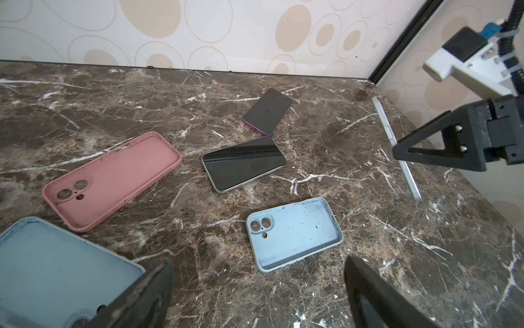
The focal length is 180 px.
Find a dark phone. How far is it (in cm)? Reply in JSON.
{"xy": [264, 115], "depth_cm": 40.2}
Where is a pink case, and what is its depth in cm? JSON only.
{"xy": [126, 171], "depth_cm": 26.1}
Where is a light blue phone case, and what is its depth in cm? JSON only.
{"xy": [303, 231], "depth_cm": 28.6}
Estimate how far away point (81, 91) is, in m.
0.32
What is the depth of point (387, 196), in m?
0.38
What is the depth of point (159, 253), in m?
0.22
